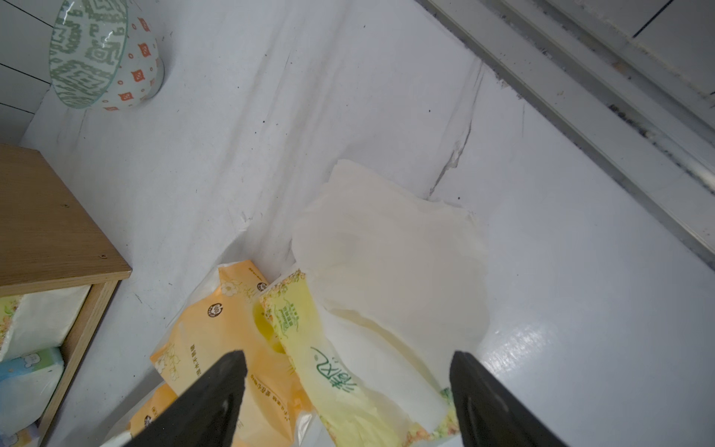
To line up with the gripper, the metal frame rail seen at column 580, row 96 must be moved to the left in this image.
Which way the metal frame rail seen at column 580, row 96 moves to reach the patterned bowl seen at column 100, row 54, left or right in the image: left.
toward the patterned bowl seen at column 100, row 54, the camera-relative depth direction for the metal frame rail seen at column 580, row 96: farther
